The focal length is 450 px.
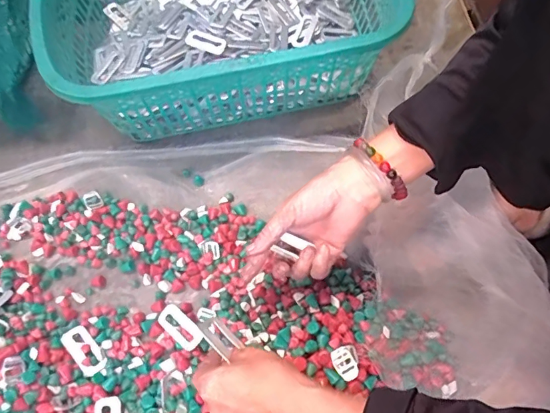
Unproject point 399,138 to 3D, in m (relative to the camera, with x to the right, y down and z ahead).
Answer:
(0.116, -0.063, 0.418)

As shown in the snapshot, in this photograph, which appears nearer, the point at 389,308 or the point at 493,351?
the point at 493,351

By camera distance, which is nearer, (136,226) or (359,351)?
(359,351)

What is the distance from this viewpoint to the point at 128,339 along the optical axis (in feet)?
1.71

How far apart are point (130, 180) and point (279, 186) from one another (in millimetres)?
199

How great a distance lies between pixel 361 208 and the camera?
426 mm

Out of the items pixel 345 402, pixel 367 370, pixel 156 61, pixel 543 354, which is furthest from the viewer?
pixel 156 61

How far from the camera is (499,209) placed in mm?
454

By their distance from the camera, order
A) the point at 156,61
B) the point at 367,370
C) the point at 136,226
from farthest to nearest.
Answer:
the point at 156,61, the point at 136,226, the point at 367,370

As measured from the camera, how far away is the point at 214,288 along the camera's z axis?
21.65 inches

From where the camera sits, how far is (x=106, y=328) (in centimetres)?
52.6

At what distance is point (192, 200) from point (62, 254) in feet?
0.58

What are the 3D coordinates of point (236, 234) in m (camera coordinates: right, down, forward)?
(-0.050, 0.036, 0.582)

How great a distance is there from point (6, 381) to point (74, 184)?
0.845ft

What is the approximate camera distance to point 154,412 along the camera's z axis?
1.596ft

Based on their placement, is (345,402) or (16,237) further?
(16,237)

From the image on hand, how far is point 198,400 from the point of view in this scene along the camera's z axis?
482mm

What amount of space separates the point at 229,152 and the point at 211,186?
0.05m

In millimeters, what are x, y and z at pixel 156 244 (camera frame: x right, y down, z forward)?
(-150, 48, 571)

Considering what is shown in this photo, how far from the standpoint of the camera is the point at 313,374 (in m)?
0.48

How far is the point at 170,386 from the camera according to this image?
49.4 cm

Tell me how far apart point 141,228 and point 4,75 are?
0.31 m

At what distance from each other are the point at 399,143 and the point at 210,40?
1.225 ft
